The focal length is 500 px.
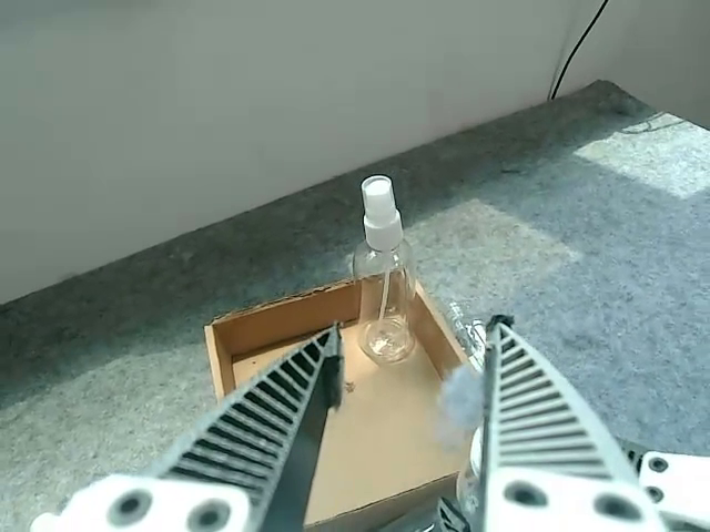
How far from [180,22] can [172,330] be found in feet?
0.771

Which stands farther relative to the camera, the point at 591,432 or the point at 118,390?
the point at 118,390

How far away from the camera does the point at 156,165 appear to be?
1.415ft

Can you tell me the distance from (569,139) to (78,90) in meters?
0.496

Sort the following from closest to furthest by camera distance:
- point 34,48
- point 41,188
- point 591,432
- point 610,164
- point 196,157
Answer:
1. point 591,432
2. point 34,48
3. point 41,188
4. point 196,157
5. point 610,164

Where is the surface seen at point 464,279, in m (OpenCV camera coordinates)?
(0.093, 0.013, 0.424)

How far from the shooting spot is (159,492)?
3.00 inches

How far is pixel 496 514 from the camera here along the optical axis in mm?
71

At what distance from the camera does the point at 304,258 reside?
0.451 meters

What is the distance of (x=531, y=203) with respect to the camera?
0.494 metres

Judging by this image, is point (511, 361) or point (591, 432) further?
point (511, 361)

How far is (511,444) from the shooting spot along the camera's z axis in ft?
0.288

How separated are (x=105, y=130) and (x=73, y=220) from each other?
3.29 inches

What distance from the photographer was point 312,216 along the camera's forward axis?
0.496 meters

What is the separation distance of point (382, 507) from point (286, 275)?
0.726 ft

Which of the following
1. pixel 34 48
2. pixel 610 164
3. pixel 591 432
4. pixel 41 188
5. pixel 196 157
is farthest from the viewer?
pixel 610 164

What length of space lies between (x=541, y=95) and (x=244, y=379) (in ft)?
1.720

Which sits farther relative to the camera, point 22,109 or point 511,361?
point 22,109

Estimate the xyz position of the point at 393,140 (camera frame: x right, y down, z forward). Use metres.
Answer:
(0.043, -0.139, 0.558)

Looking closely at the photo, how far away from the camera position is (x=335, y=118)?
499mm

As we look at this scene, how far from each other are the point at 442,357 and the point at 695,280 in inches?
9.24

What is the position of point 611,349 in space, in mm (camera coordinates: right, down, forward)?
(187, 62, 367)

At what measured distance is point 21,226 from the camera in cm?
40.1
